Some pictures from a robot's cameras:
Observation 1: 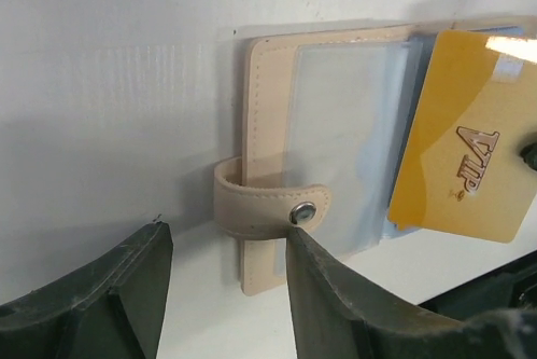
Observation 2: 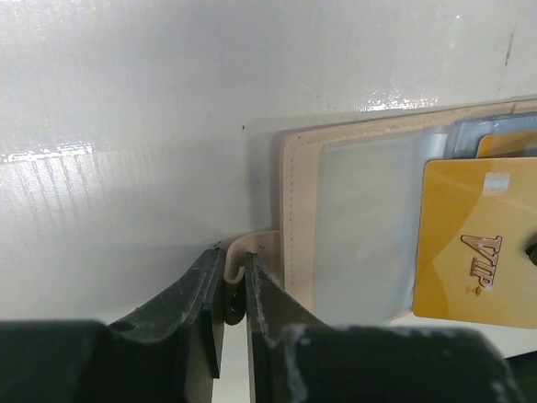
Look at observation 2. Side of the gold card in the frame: right.
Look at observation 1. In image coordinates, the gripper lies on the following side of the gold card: left.
